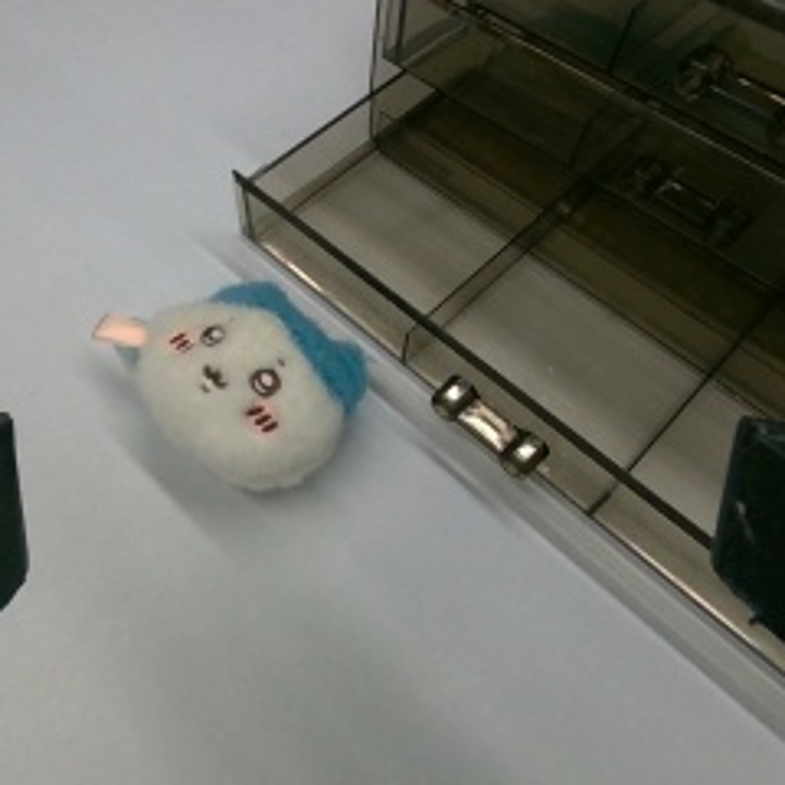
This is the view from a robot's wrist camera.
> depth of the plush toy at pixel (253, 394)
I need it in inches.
7.3 inches
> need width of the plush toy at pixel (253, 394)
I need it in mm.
65 millimeters
